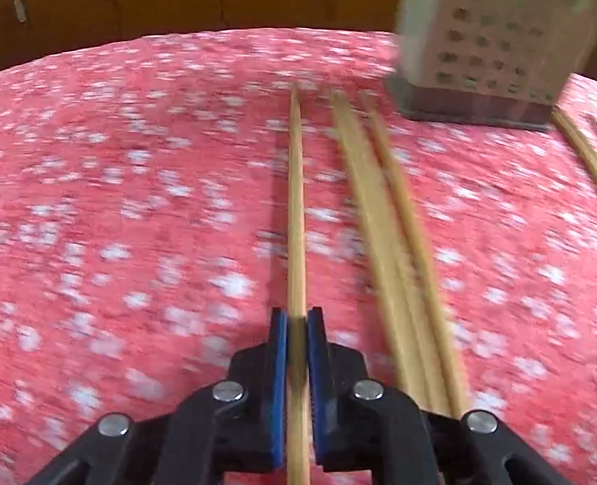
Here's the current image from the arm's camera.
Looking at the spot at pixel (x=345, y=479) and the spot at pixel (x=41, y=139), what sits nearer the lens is the spot at pixel (x=345, y=479).
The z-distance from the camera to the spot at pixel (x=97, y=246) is 147 mm.
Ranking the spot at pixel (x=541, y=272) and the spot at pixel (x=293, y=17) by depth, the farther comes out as the spot at pixel (x=293, y=17).
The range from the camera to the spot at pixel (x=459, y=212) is 168 mm.
